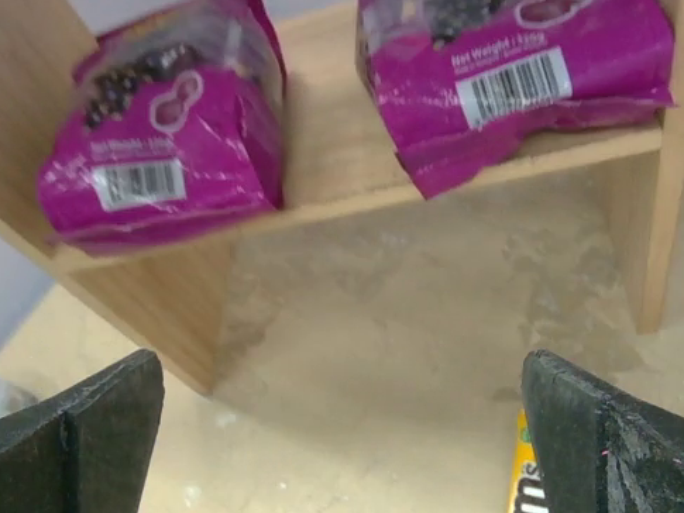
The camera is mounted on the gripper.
**Question:** Suppose the picture is shown in a mirror. Does the magenta bag located at (x=164, y=164) then appear on the right?
1: yes 2: no
**Answer:** 1

**Question:** If we cropped this photo down to only its right half, would the magenta bag located at (x=164, y=164) still be in it?
1: no 2: yes
**Answer:** 1

